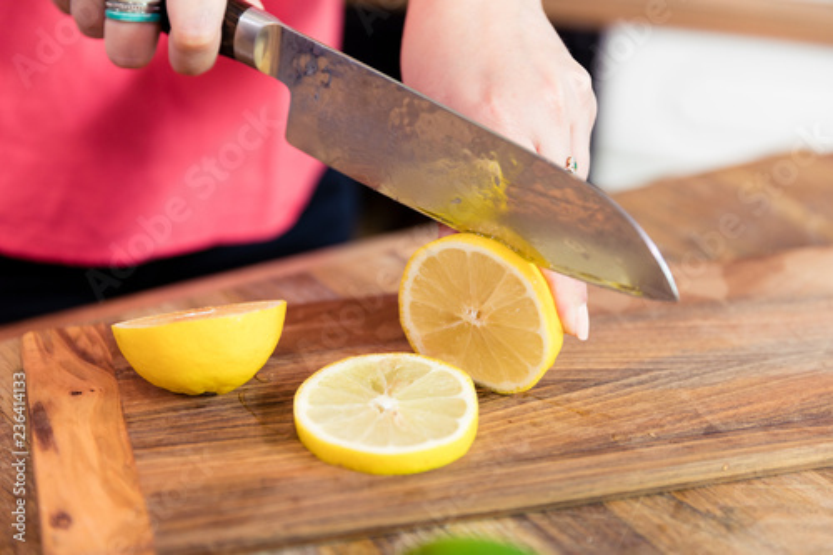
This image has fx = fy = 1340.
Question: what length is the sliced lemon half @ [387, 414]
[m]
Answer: 0.060 m

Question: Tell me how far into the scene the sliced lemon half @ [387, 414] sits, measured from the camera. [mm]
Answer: 443 mm

